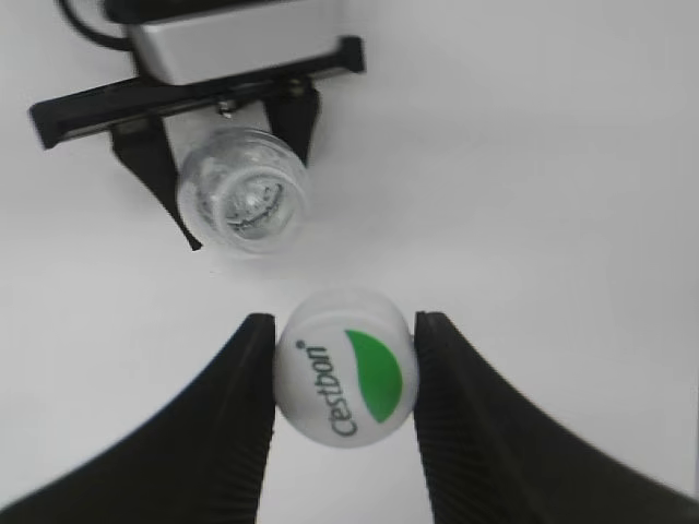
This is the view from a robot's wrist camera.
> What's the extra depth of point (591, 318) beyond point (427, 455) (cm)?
33.3
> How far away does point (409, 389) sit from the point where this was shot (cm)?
10.8
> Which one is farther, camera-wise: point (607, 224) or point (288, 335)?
point (607, 224)
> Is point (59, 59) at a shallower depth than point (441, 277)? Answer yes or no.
Yes
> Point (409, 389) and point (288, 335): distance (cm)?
2.6
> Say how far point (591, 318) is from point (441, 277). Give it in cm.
14.0
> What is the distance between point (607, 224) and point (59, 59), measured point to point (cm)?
39.9
